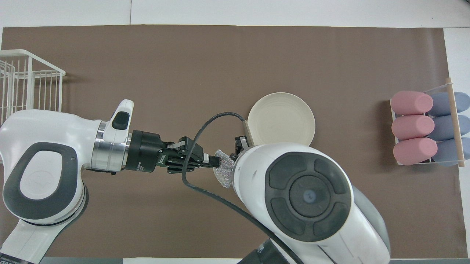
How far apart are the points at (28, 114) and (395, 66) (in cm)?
103.1
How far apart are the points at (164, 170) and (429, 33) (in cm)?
104.5
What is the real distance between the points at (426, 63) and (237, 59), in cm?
66.3
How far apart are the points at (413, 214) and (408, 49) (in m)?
0.568
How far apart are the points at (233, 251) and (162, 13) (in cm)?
86.3
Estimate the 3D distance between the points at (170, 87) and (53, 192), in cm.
58.2
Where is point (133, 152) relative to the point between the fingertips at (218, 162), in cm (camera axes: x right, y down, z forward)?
-14.1, -2.9, -9.1
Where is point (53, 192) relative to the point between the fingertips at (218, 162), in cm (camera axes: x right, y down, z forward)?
-21.7, 2.0, -17.6
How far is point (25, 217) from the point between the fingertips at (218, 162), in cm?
31.4
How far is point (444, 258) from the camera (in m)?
0.810
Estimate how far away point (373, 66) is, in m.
0.883
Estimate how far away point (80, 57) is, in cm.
88.6
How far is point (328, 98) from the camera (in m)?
0.875
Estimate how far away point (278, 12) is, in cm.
91.1
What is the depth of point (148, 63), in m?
0.884
